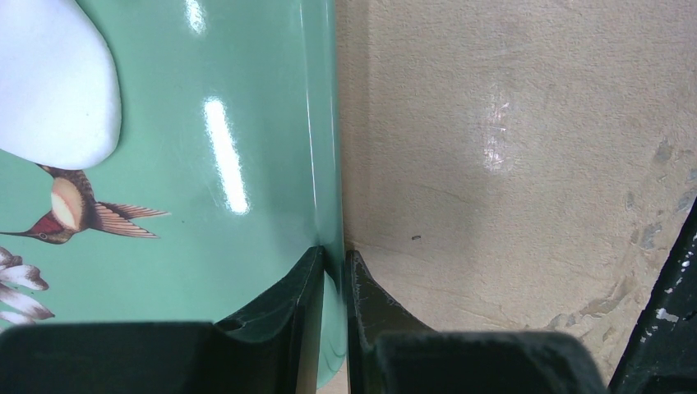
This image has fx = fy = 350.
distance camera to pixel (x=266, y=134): 0.129 meters
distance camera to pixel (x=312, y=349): 0.113 meters
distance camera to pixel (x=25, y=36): 0.113 meters
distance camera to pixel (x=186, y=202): 0.142 meters
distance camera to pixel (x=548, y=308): 0.163 meters
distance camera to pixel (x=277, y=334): 0.065 meters
